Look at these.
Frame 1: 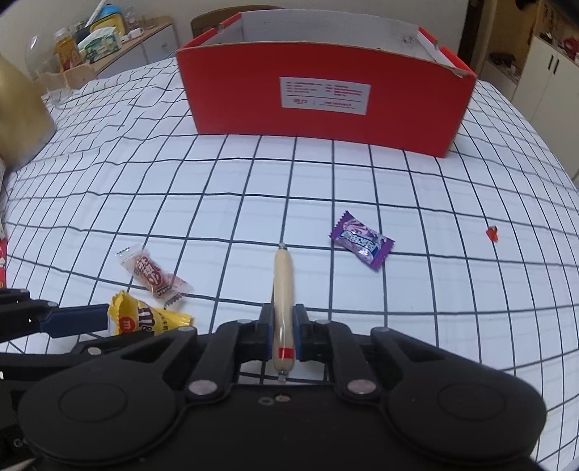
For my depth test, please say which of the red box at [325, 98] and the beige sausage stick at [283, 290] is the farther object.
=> the red box
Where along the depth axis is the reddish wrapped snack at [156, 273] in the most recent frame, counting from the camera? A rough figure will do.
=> 7 inches
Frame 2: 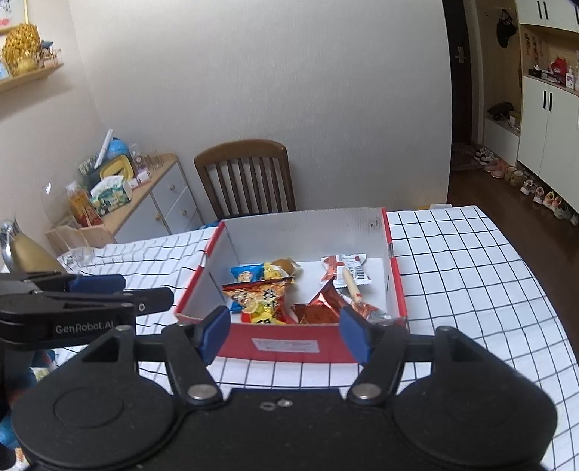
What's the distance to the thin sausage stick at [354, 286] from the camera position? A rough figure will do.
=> 14 inches
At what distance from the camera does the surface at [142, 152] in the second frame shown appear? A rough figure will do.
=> 45 inches
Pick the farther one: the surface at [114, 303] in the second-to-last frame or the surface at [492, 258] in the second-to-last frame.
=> the surface at [492, 258] in the second-to-last frame
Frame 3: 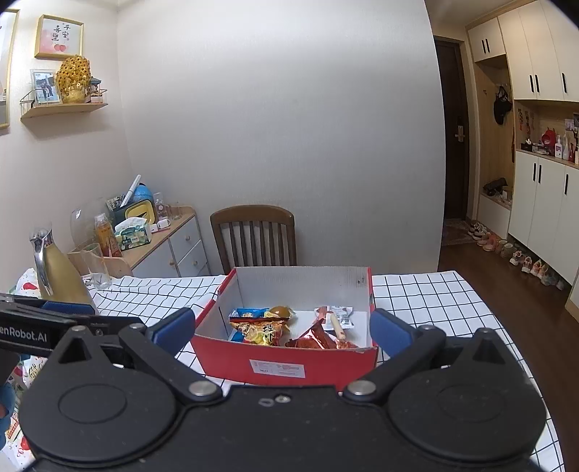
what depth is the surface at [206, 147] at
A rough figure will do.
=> 47 inches
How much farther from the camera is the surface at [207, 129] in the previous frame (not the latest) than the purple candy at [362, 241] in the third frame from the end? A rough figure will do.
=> 36 inches
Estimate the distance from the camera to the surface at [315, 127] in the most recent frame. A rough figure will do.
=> 43 inches
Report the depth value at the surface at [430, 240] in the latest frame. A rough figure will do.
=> 49 inches
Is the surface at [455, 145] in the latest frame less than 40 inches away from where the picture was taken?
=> no
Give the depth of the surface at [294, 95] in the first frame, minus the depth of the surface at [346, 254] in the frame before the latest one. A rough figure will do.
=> -10 inches
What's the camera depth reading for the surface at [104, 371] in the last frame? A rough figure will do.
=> 2 inches
